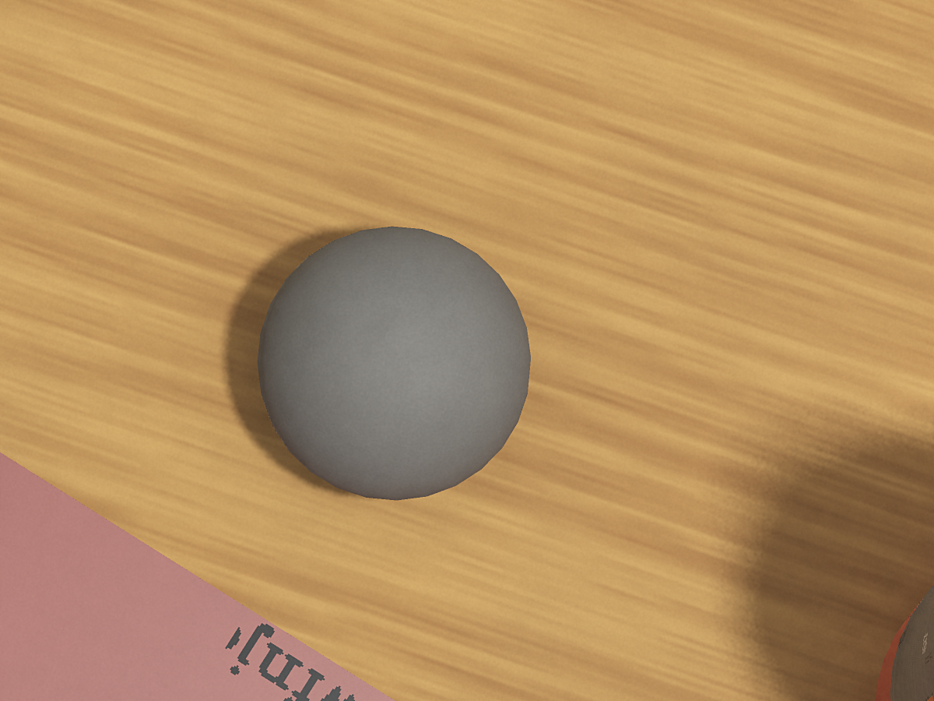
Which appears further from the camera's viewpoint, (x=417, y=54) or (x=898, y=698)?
(x=417, y=54)

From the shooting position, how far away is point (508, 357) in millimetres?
1037

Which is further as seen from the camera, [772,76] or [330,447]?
[772,76]

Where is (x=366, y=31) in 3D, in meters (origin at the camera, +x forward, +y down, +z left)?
(1.105, -0.081, 0.026)

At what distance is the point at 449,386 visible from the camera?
102.5cm

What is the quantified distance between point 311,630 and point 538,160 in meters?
0.13

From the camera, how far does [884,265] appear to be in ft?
3.59

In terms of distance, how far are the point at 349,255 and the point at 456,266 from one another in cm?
2.6

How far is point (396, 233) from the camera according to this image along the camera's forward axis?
3.426 feet

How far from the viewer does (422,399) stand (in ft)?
3.36

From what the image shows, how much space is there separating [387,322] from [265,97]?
103mm

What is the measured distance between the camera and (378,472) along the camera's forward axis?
1035 mm

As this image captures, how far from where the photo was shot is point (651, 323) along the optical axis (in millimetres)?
1091

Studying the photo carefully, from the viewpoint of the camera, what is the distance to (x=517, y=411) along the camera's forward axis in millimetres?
1047

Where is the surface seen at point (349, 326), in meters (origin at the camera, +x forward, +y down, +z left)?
(1.025, -0.006, 0.028)

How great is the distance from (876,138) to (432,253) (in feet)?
0.43
